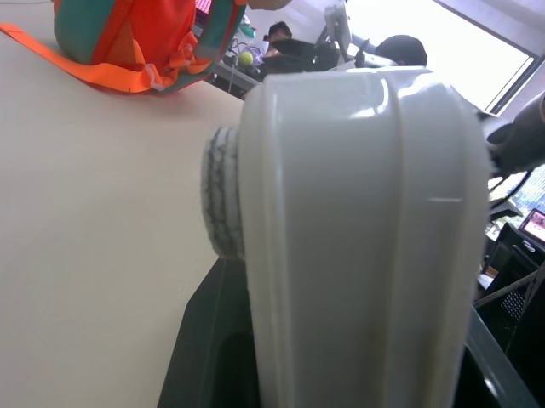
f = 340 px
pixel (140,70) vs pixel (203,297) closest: pixel (203,297)
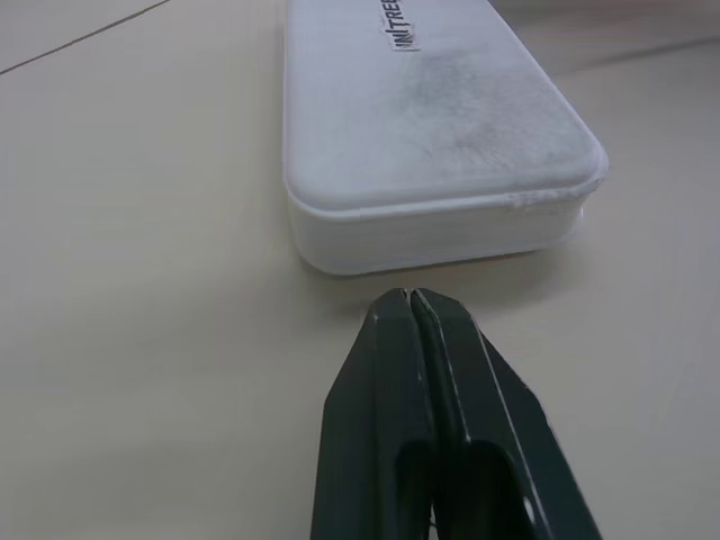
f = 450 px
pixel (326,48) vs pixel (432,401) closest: pixel (432,401)
